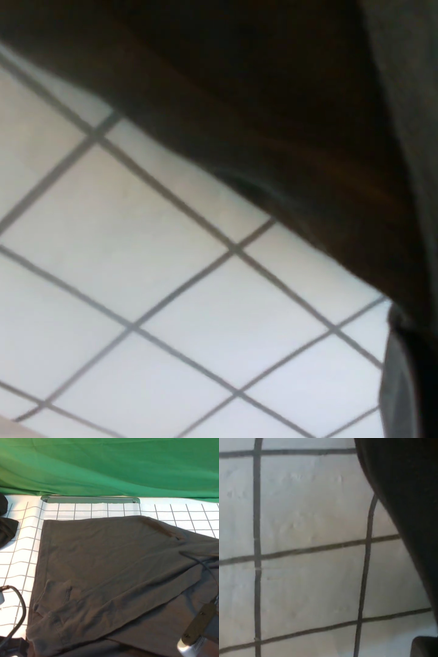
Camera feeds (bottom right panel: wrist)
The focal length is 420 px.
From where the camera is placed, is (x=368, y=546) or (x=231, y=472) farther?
(x=368, y=546)

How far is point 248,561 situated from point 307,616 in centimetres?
4.0

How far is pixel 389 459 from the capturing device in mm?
155

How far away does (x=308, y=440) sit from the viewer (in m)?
0.149

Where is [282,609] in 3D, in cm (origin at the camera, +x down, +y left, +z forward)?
(2.6, 1.9, 17.3)

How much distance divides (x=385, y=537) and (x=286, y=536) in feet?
0.148

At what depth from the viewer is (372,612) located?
0.643 ft

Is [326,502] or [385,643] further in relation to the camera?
[385,643]

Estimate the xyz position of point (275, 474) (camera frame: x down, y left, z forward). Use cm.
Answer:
(-2.6, 1.9, 14.9)

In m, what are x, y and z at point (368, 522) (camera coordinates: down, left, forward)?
(-0.010, -0.016, 0.175)

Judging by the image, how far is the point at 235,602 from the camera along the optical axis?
0.162m

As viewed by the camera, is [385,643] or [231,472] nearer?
[231,472]

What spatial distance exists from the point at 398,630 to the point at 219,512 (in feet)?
0.357

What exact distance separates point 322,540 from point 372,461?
36mm

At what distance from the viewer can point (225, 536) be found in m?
0.150

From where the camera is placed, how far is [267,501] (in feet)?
0.500

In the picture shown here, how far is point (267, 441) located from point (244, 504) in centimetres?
2.3

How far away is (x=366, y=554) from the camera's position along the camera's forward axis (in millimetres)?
181

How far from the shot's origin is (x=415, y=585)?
201 millimetres

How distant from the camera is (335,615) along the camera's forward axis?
18.7 cm
